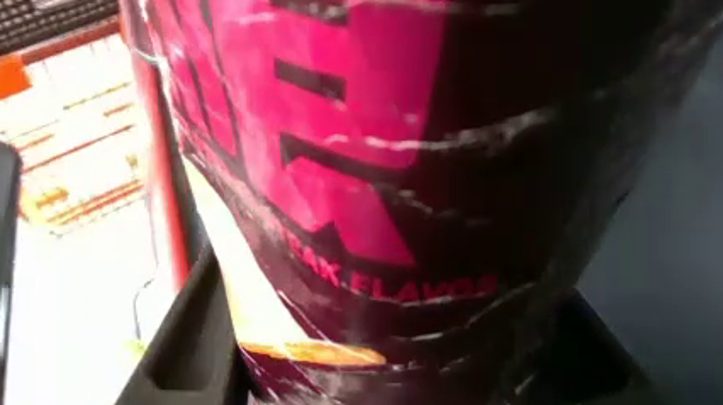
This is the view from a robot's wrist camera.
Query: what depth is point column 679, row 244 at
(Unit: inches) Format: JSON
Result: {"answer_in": 9.7}
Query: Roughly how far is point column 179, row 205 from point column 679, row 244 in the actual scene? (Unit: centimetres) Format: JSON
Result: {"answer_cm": 22.2}
